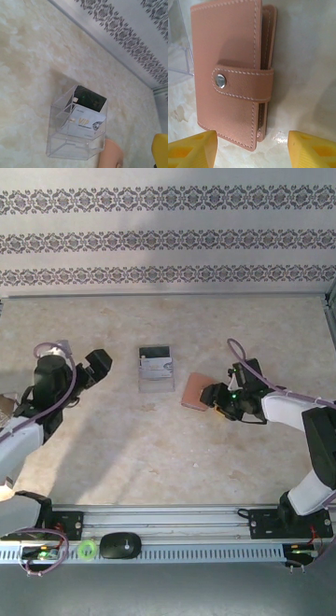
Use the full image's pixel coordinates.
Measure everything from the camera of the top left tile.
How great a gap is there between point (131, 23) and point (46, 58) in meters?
0.340

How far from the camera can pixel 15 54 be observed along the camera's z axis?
11.10 inches

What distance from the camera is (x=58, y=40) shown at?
15.47 inches

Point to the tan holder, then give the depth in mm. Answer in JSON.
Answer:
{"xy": [109, 162], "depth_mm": 345}

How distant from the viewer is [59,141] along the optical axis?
29.1 cm

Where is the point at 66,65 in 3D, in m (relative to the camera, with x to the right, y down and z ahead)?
(-0.044, -0.046, 0.383)

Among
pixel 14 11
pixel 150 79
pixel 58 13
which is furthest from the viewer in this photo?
pixel 150 79

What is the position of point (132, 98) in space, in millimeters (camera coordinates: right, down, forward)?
(184, 57, 612)

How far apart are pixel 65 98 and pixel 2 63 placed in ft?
0.413

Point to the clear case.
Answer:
(77,124)

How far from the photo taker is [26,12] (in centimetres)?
34.1

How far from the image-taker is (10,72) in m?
0.262

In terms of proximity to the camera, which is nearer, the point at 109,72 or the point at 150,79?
the point at 109,72

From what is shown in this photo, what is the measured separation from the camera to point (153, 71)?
2.515 feet

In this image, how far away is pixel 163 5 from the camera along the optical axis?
48.0 centimetres

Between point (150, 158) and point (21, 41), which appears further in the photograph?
point (150, 158)

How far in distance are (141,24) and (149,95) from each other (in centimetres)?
38.2

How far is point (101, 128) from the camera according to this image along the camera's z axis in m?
0.347

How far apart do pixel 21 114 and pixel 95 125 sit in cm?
14.8
